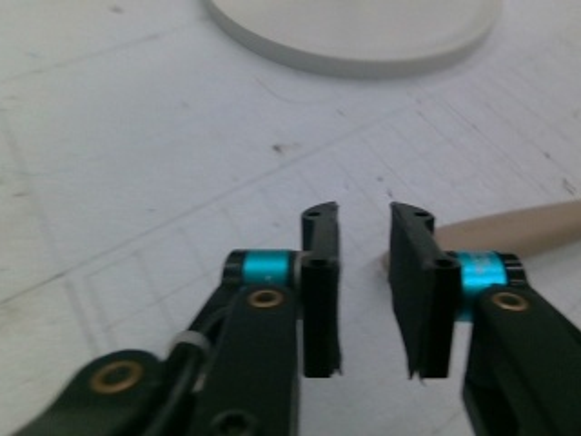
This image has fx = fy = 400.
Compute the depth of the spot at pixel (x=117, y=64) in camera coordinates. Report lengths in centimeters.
23.2 centimeters
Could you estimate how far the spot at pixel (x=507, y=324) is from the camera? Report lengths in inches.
2.4 inches
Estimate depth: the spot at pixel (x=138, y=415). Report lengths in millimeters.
51 millimeters
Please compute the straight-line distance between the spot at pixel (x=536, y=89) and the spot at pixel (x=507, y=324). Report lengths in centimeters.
21.9 centimeters
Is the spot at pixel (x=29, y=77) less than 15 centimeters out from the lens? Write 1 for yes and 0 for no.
0
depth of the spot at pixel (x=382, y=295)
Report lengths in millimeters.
157 millimeters
